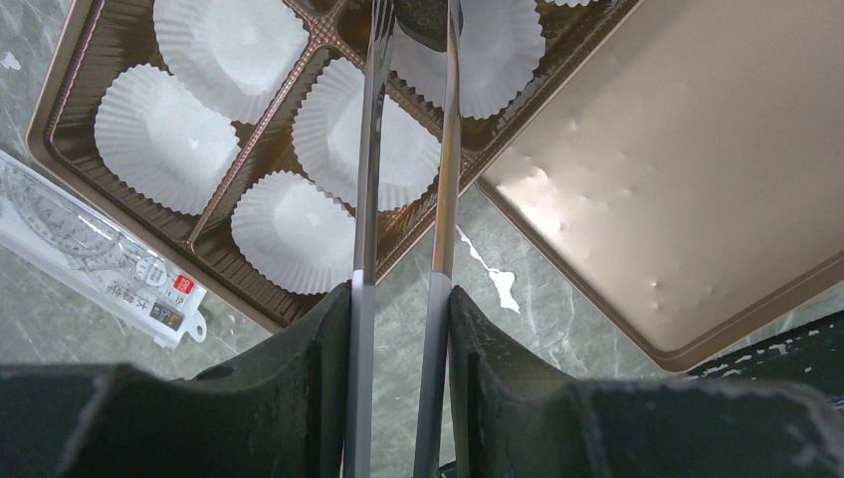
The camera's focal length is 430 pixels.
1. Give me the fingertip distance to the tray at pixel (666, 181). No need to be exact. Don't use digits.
nineteen centimetres
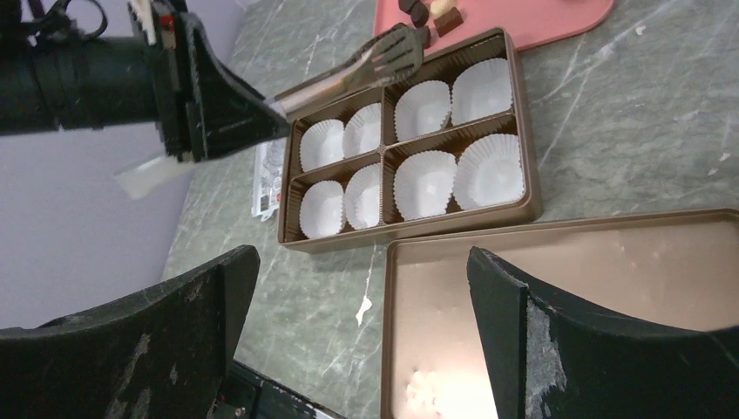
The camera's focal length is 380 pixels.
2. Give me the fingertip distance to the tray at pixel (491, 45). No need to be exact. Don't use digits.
thirty-five centimetres
